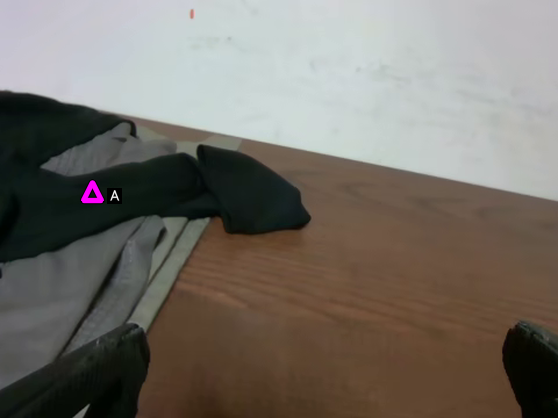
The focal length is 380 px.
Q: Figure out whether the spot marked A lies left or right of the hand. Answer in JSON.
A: {"result": "left"}
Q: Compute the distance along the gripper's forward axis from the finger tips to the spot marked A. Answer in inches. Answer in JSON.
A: {"result_in": 8.9}
